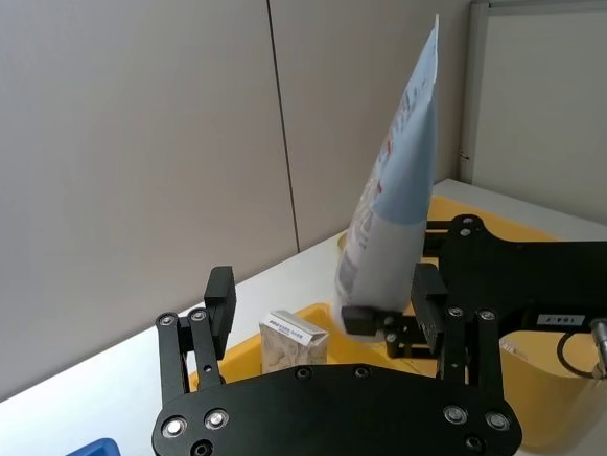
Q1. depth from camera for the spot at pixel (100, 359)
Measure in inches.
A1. About 20.8 inches

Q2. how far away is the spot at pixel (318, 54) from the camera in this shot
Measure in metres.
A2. About 0.602 metres

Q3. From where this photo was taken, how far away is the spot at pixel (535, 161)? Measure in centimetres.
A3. About 79.6 centimetres

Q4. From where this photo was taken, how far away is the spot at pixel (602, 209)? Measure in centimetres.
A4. About 73.0 centimetres

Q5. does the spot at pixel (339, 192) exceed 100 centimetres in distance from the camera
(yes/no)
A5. No

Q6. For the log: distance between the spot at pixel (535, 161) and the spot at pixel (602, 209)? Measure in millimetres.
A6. About 146 millimetres

